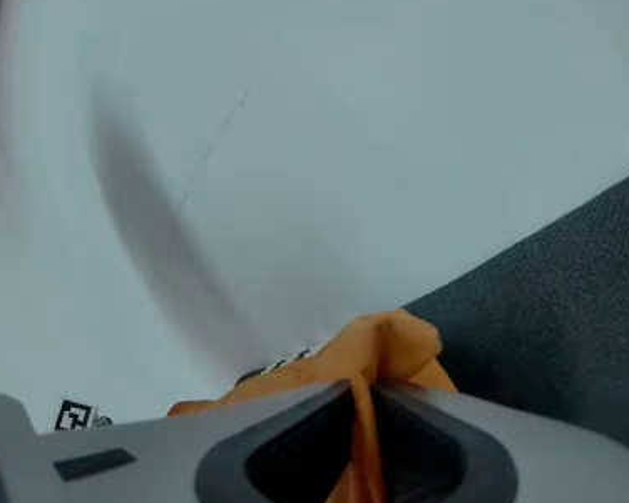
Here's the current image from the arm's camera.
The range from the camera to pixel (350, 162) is 22.6 centimeters.
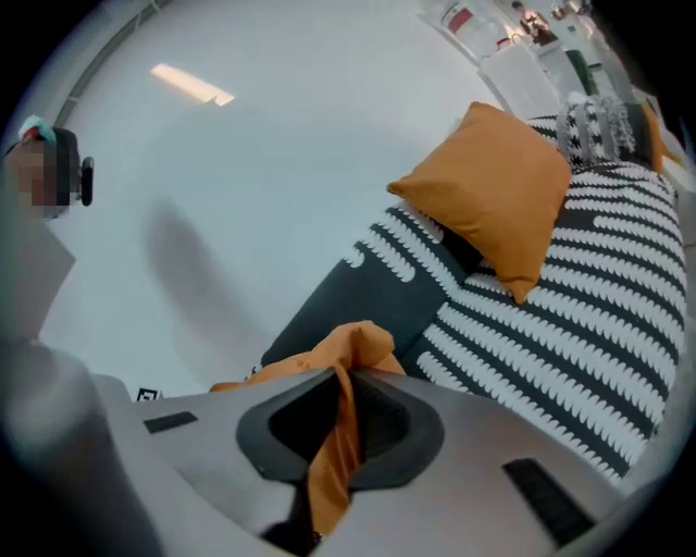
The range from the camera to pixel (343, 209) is 42.5 centimeters.
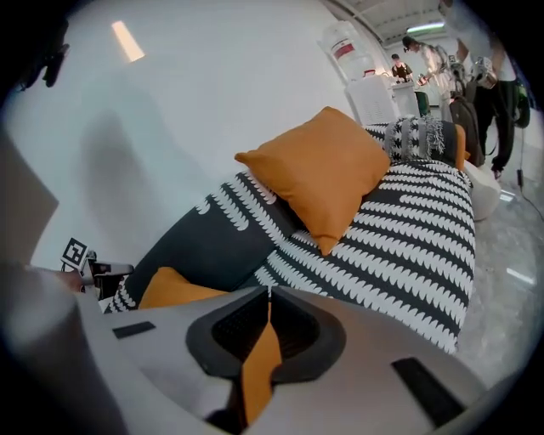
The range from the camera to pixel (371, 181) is 33.4 centimeters.
